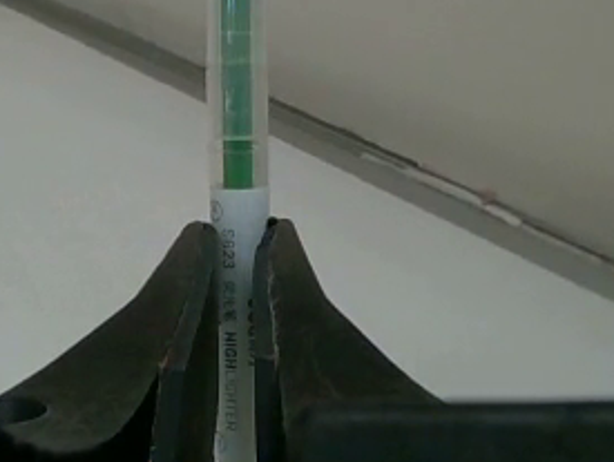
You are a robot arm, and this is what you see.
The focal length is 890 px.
[request] Depth check: is the point at (304, 108) in front of the point at (592, 43) from the camera's point of view?
[reply] no
[request] I'm trying to figure out how much farther back the point at (277, 103) is than the point at (295, 204). Any idea? Answer in a sentence.
[reply] That's about 0.081 m.
[request] I want the one farther from the camera, the point at (387, 371) or the point at (570, 199). Answer in a sentence.
[reply] I think the point at (570, 199).
[request] What's the camera's distance to the point at (472, 351)? Answer in a sentence.
[reply] It's 0.435 m away.
[request] What is the Euclidean distance between the point at (592, 43) and the point at (387, 371)? Tell me briefly.
[reply] roughly 0.370 m
[request] Kindly provide the distance between the point at (304, 108) and the point at (295, 204). Answer in a sentence.
[reply] It comes to 0.099 m.
